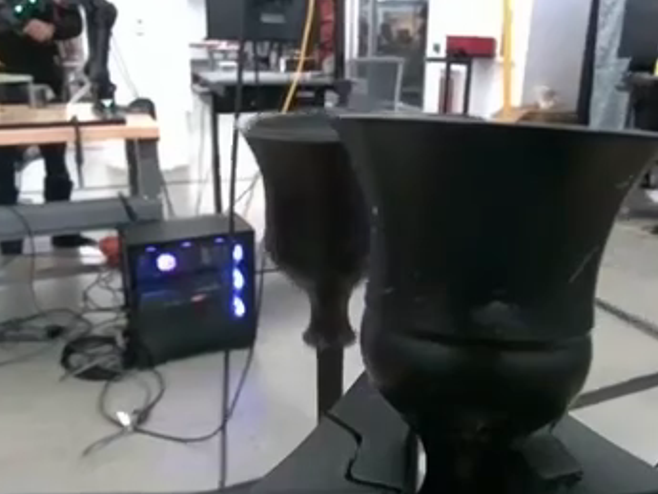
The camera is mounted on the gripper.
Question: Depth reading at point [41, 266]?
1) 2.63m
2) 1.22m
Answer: 1)

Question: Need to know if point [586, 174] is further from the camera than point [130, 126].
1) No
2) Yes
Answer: 1)

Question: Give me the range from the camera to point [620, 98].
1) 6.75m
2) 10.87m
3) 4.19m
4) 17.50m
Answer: 3)

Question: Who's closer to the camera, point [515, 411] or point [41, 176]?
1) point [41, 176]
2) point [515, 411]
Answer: 2)

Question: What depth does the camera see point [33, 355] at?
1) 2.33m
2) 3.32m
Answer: 1)

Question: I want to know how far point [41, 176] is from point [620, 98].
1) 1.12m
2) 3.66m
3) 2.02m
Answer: 2)

